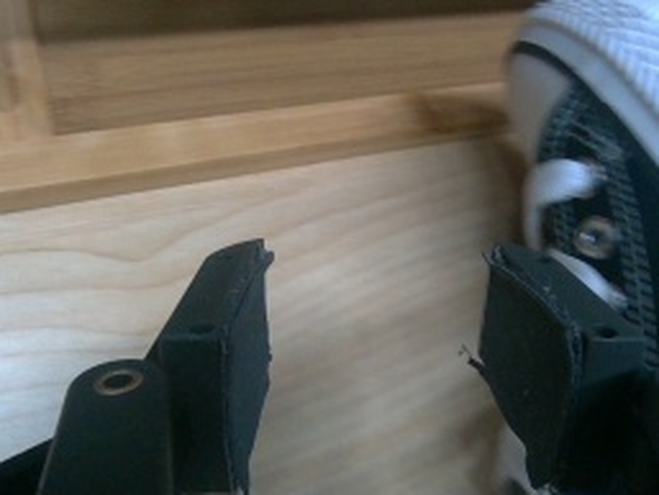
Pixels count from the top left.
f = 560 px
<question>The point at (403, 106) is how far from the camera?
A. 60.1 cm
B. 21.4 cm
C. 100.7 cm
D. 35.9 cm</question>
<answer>B</answer>
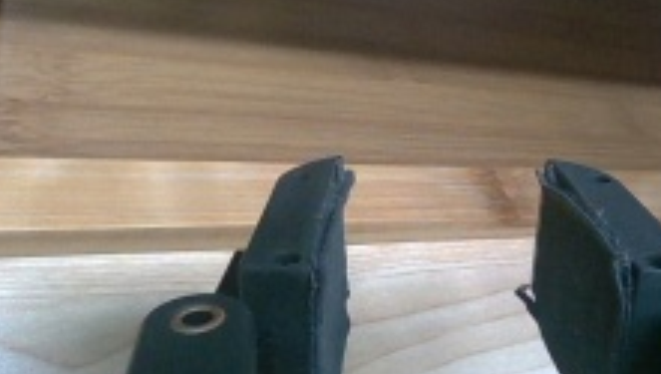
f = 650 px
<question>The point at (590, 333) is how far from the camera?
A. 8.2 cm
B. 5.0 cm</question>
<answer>A</answer>
